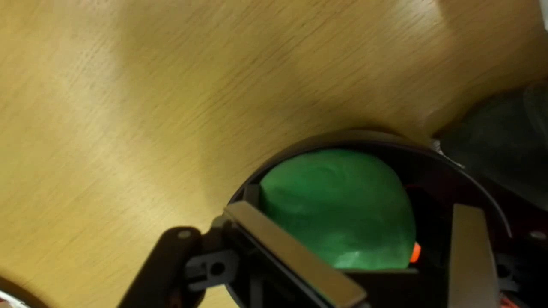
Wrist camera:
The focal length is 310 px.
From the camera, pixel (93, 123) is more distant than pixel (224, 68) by 0.03 meters.
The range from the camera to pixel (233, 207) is 0.13 meters.
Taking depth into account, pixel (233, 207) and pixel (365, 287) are 0.06 meters apart.
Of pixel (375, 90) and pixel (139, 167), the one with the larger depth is pixel (139, 167).
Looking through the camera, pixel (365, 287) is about 0.09 meters away.
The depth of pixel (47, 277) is 0.35 meters.
